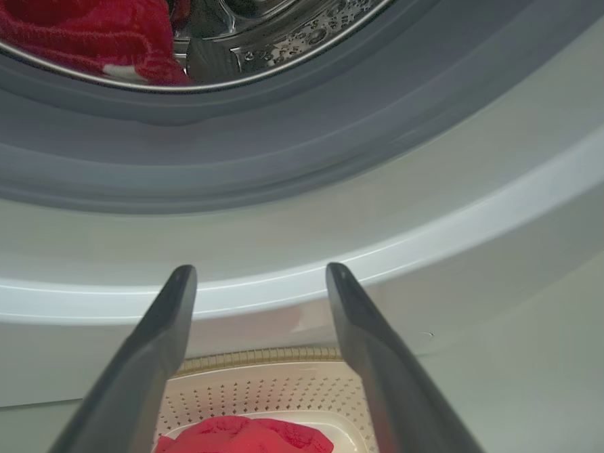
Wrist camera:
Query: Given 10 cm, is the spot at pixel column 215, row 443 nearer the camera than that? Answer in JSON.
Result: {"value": false}
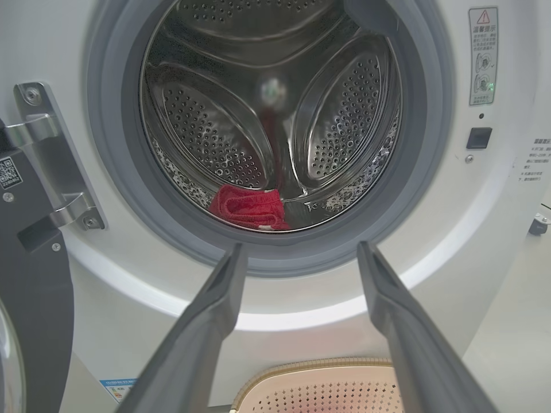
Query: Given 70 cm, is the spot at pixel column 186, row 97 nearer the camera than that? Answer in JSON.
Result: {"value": true}
